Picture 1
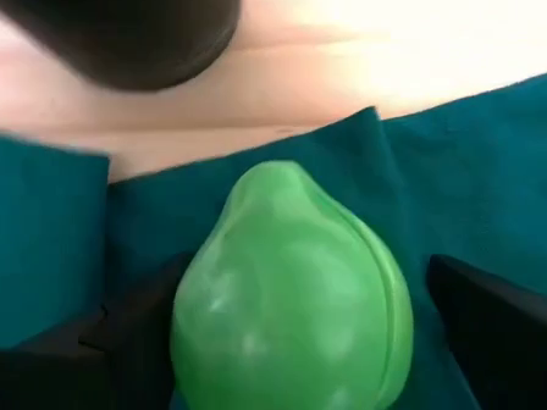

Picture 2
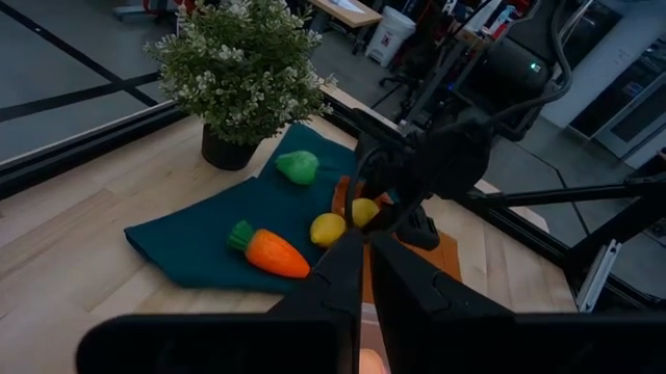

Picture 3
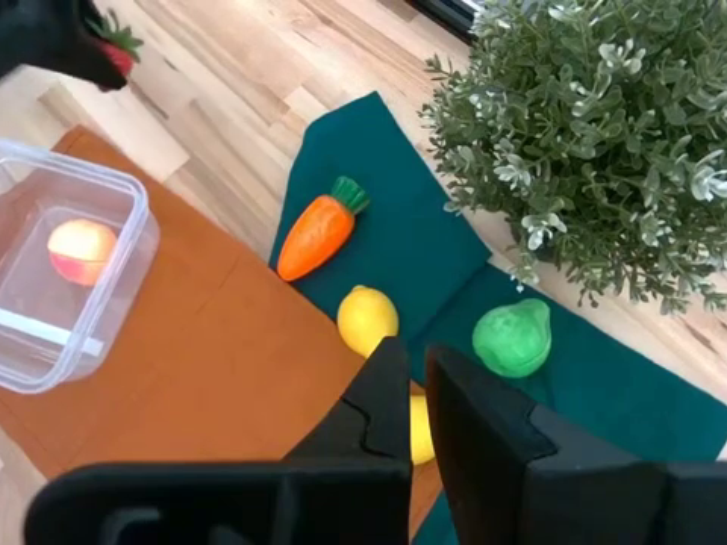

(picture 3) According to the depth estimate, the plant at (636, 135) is 0.208 m from the camera.
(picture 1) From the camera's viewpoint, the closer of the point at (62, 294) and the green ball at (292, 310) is the green ball at (292, 310).
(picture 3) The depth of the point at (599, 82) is 0.197 m.
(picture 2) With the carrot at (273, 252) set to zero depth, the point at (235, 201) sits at 0.066 m.
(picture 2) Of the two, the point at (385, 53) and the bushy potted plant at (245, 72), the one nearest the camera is the bushy potted plant at (245, 72).
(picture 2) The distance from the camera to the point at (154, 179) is 0.389 m.
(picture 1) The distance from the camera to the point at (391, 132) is 0.118 m.
